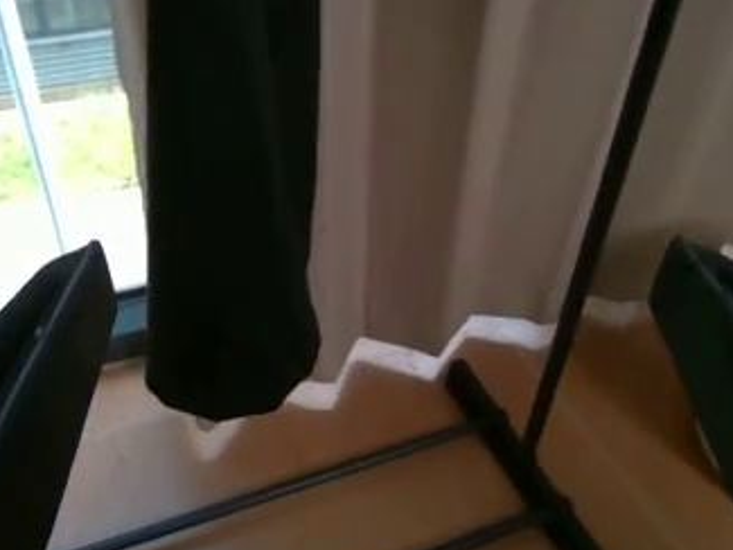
I'm trying to tell which is farther from the camera, the surface at (337, 183) or the surface at (546, 343).
a) the surface at (546, 343)
b) the surface at (337, 183)
a) the surface at (546, 343)
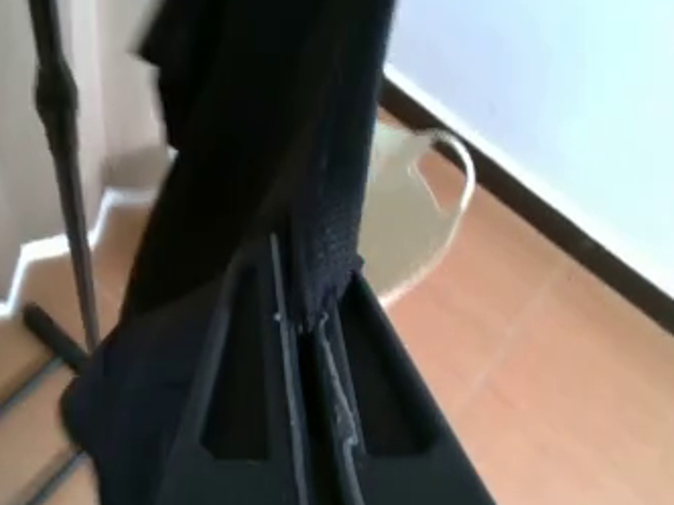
I'm trying to tell which is farther from the camera, the surface at (27, 439) or the surface at (668, 408).
a) the surface at (27, 439)
b) the surface at (668, 408)
b) the surface at (668, 408)
